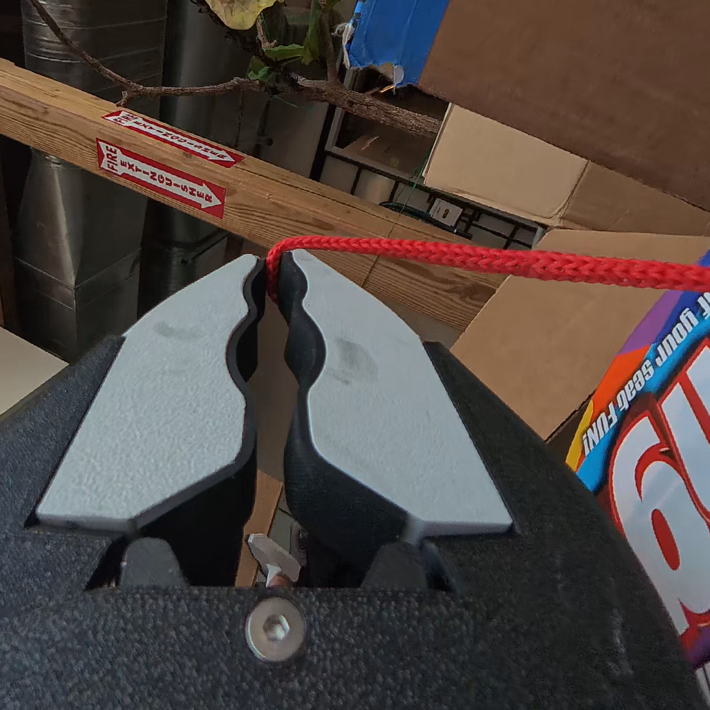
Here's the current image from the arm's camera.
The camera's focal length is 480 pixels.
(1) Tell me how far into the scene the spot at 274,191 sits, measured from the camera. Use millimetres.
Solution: 1251 mm
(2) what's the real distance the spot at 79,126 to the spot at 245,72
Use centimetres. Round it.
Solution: 174 cm
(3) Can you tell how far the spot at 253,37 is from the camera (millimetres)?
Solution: 1057 mm
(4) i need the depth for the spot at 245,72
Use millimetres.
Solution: 2670 mm
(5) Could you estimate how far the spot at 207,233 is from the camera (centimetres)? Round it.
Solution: 330 cm
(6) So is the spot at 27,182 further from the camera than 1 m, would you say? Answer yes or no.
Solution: Yes
